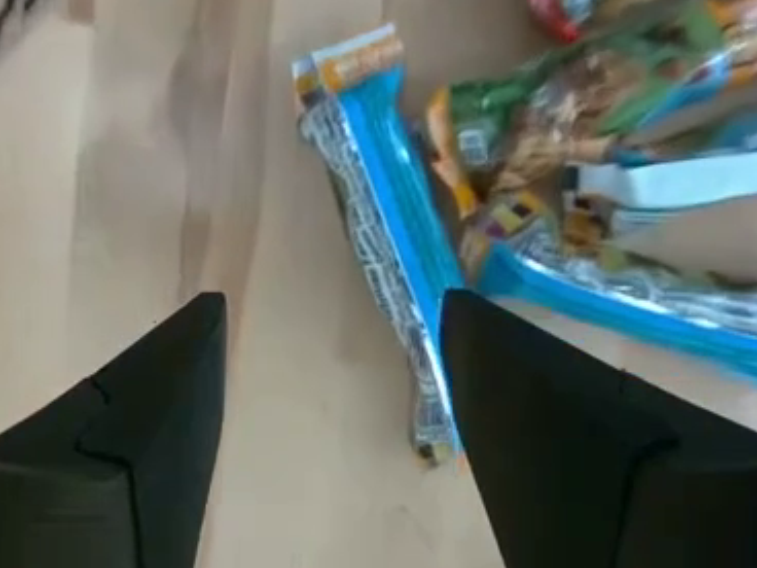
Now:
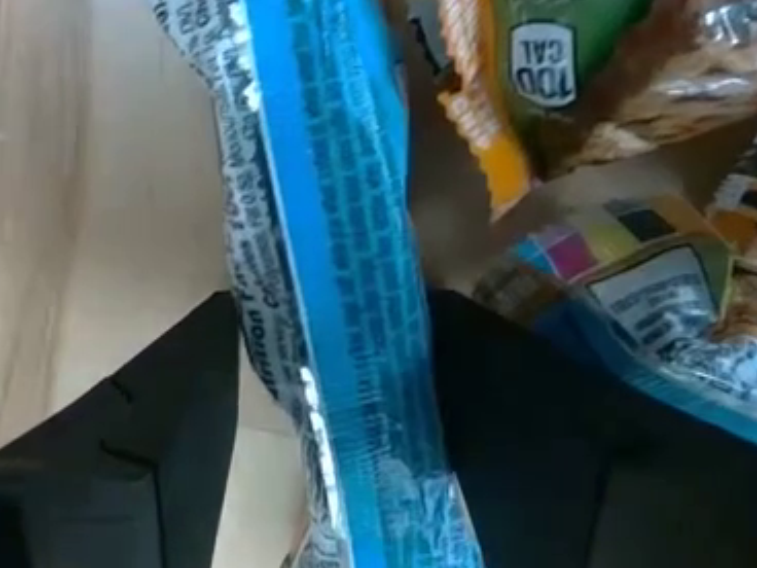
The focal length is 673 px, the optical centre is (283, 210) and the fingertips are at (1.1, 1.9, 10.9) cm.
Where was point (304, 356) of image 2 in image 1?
[402, 280]
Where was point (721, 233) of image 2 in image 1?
[559, 214]
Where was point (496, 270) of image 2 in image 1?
[465, 244]
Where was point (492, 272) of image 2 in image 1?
[463, 247]
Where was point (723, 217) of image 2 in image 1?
[569, 214]
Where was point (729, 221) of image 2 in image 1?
[572, 215]
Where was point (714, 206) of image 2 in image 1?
[560, 209]
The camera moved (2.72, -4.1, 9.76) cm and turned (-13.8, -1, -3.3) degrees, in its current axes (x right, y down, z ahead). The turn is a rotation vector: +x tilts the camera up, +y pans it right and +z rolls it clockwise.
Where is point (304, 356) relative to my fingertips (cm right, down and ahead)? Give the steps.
In image 1: (402, 280)
Lens distortion: small
With the camera's turn undone = (402, 280) rotated by (13.8, 1, 3.3) degrees = (415, 124)
Parallax in y = 124 - 356 = -232 px
Pixels from centre = 124 - 210 = -86 px
Depth = (focal length · move down - pixels from centre · move ahead) / parallax = (673 · (-4.1) - (-86) · 9.76) / (-232) = (-2759.3 - (-839.36)) / (-232) = -1919.94 / (-232) = 8.3 cm
Right of the camera = (x - centre x) · depth / focal length = (304 - 283) · 8.3 / 673 = 0.3 cm
Down from the camera = (y - centre y) · depth / focal length = (356 - 210) · 8.3 / 673 = 1.8 cm
Offset = (right, down, depth) - fingertips = (0.3, 1.8, 8.3) - (1.1, 1.9, 10.9) = (-0.8, -0.1, -2.6) cm
Would the fingertips close on that exact spot? yes
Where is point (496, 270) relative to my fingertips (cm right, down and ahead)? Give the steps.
In image 1: (465, 244)
Lens distortion: small
With the camera's turn undone = (465, 244) rotated by (13.8, 1, 3.3) degrees = (483, 91)
Parallax in y = 91 - 270 = -179 px
Pixels from centre = 91 - 210 = -119 px
Depth = (focal length · move down - pixels from centre · move ahead) / parallax = (673 · (-4.1) - (-119) · 9.76) / (-179) = (-2759.3 - (-1161.44)) / (-179) = -1597.86 / (-179) = 8.9 cm
Right of the camera = (x - centre x) · depth / focal length = (496 - 283) · 8.9 / 673 = 2.8 cm
Down from the camera = (y - centre y) · depth / focal length = (270 - 210) · 8.9 / 673 = 0.8 cm
Offset = (right, down, depth) - fingertips = (2.8, 0.8, 8.9) - (1.1, 1.9, 10.9) = (1.7, -1.1, -2.0) cm
Would the fingertips close on that exact spot? maybe
